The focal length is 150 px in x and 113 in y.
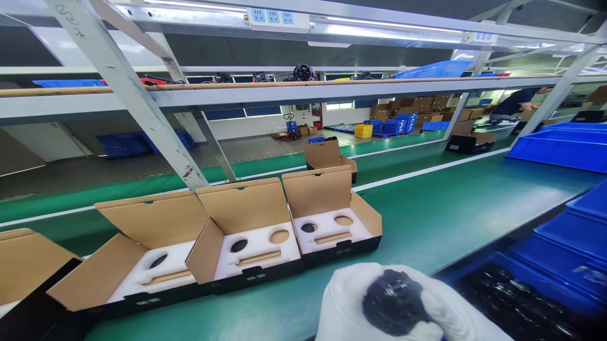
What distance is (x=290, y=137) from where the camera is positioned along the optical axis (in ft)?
17.173

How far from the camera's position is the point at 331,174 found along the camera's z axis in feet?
1.453

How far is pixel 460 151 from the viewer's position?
1.255 metres

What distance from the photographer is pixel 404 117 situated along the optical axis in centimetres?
474.6

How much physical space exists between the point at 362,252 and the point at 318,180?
0.922 ft

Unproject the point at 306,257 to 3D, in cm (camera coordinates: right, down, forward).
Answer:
(0.0, 27.0, 35.3)

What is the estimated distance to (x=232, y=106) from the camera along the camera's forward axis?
0.665m

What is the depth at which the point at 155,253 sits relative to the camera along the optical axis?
1.390 feet

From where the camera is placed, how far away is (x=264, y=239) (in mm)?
442

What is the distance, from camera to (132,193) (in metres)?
0.933

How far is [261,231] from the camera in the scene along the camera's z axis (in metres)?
0.464

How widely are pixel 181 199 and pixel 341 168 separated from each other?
17.19 inches

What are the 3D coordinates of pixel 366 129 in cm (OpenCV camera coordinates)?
(202.0, -188.4, 495.0)

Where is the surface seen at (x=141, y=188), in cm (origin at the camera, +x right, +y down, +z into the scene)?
(-109.8, 15.3, 98.5)
